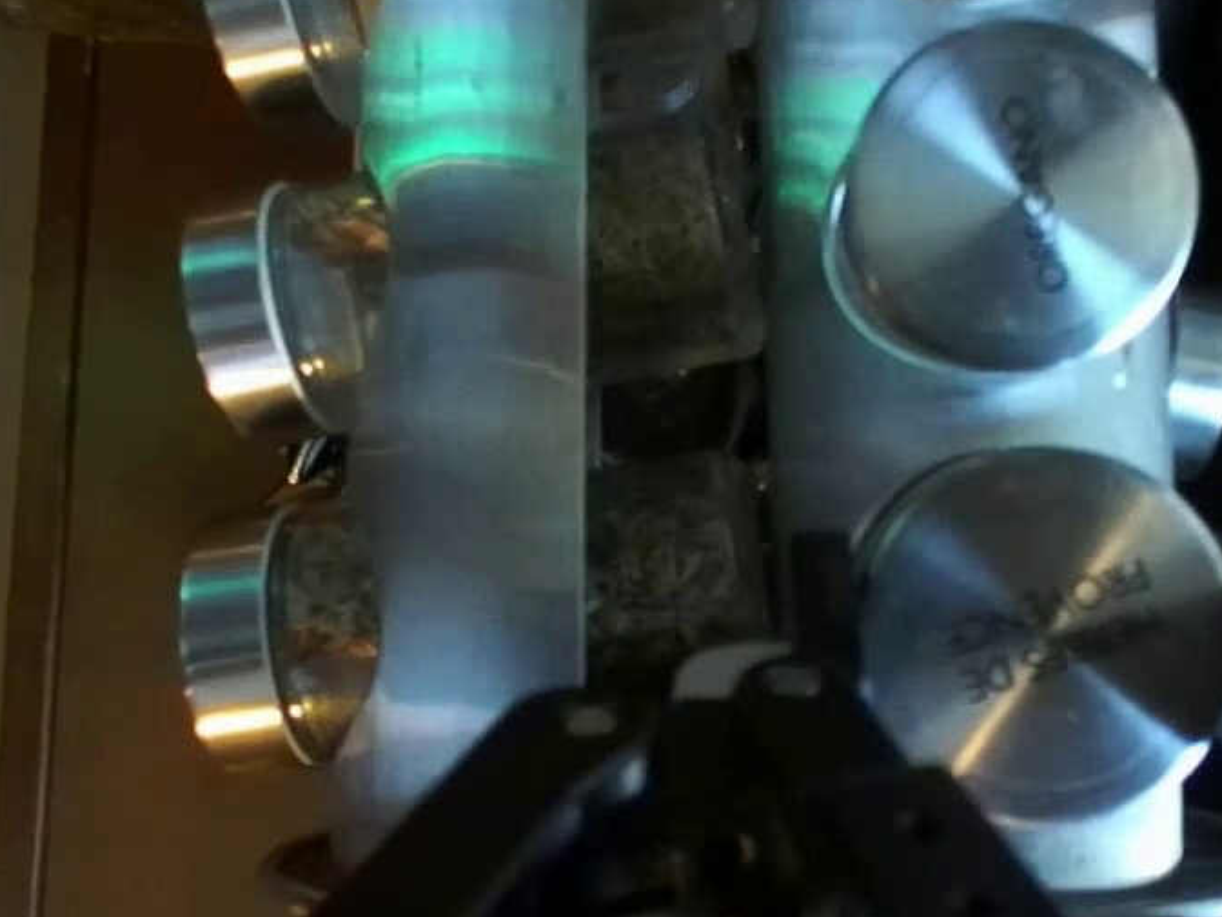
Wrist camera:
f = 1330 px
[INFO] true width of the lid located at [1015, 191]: 1.8 inches
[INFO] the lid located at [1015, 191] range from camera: 6.6 inches
